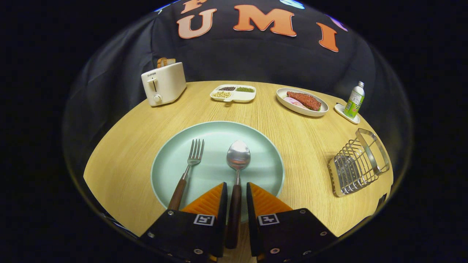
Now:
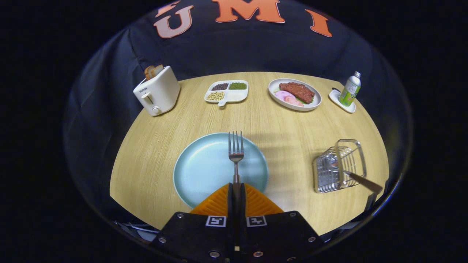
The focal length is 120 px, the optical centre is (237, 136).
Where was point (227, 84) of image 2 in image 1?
[234, 88]
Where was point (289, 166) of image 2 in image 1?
[302, 166]
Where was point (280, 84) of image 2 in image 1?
[288, 92]
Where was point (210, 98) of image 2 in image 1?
[216, 96]
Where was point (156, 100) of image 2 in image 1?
[160, 88]
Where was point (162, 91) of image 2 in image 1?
[168, 81]
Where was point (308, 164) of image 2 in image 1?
[323, 166]
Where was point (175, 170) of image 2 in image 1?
[158, 155]
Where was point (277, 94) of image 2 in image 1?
[285, 99]
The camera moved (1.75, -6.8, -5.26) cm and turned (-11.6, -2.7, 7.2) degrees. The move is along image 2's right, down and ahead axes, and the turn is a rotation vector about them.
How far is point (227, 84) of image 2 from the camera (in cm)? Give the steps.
Same point in image 1: (234, 88)
Lens distortion: too large to triangulate
Depth ≈ 45.2 cm
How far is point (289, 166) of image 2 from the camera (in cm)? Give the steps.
Same point in image 1: (302, 166)
Lens distortion: too large to triangulate
Depth ≈ 24.0 cm
